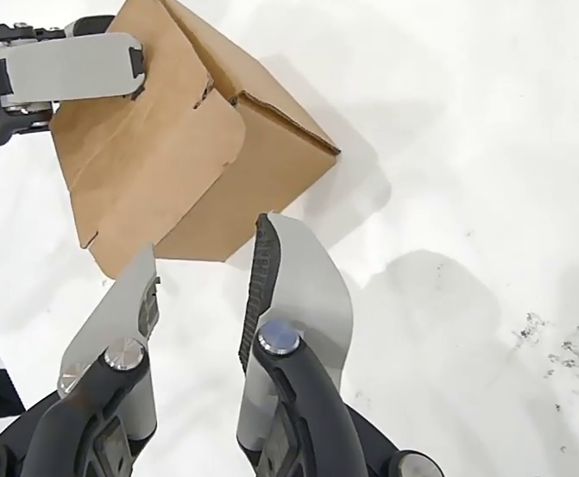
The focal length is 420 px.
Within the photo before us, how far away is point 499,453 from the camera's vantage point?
6.14 inches

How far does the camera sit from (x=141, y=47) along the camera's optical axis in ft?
0.45

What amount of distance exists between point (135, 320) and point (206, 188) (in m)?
0.07

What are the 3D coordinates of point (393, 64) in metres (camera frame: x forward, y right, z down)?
(0.185, 0.043, -0.075)

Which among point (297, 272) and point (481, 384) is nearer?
point (297, 272)

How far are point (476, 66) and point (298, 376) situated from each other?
0.478 feet

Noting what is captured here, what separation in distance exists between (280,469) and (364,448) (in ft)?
0.05

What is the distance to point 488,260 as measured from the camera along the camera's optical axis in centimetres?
16.2

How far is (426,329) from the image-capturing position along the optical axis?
0.17 m

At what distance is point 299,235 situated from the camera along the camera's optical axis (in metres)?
0.11

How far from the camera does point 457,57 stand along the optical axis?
0.565ft

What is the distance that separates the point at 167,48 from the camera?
0.466 ft

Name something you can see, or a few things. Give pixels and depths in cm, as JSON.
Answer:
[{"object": "carton", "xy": [192, 134], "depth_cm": 13.8}]

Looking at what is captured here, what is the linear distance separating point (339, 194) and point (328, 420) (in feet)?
0.43

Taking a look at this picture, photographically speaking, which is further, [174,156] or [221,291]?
[221,291]

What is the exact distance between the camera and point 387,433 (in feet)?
0.58

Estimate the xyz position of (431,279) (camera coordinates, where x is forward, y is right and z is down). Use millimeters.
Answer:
(172, 54, 16)

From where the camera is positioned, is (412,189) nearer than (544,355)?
No
